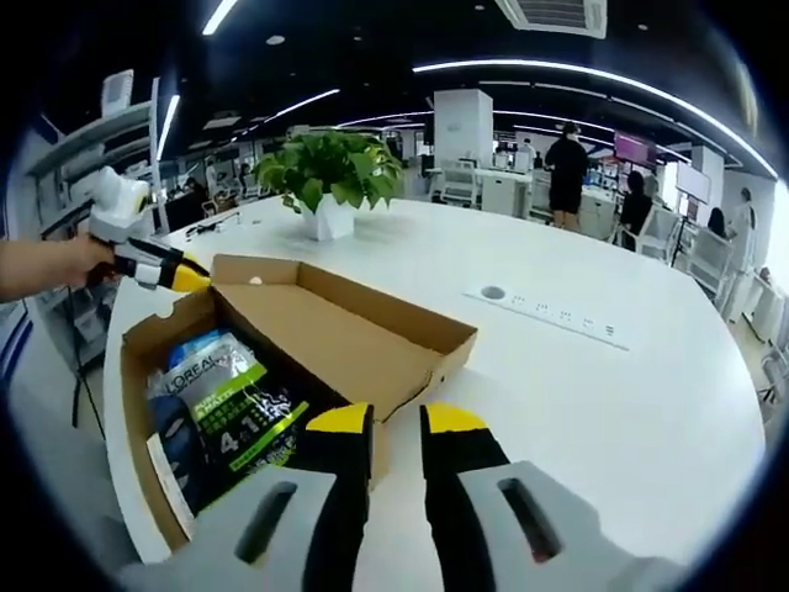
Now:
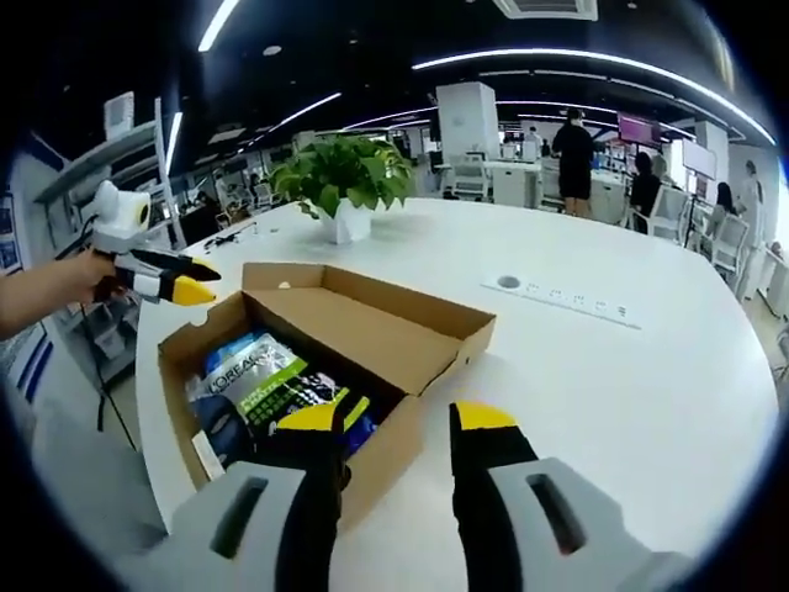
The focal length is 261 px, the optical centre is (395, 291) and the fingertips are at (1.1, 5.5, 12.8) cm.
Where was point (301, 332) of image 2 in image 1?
[262, 334]
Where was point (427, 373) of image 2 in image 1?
[396, 393]
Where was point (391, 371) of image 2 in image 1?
[357, 385]
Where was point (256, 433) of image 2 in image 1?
[207, 442]
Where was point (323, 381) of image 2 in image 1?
[282, 392]
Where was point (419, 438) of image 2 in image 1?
[386, 461]
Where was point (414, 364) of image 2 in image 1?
[384, 377]
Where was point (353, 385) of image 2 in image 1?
[312, 399]
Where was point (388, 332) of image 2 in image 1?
[359, 339]
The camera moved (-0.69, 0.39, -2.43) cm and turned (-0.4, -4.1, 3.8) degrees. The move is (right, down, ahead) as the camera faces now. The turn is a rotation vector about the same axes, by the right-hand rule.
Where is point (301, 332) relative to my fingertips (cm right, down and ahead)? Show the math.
Match in image 1: (262, 334)
Lens distortion: too large to triangulate
Depth by eye ≈ 22.6 cm
Right of the camera ≈ -8.6 cm
Down from the camera ≈ 3.7 cm
Offset = (right, down, depth) - fingertips = (-8.6, 3.7, 22.6) - (1.1, 5.5, 12.8) = (-9.7, -1.8, 9.8) cm
If I closed now, would that point be between the fingertips? no
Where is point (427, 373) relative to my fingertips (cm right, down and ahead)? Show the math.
Match in image 1: (396, 393)
Lens distortion: too large to triangulate
Depth by eye ≈ 18.7 cm
Right of the camera ≈ 2.4 cm
Down from the camera ≈ 6.1 cm
Offset = (right, down, depth) - fingertips = (2.4, 6.1, 18.7) - (1.1, 5.5, 12.8) = (1.3, 0.6, 5.9) cm
If I closed now, would that point be between the fingertips? no
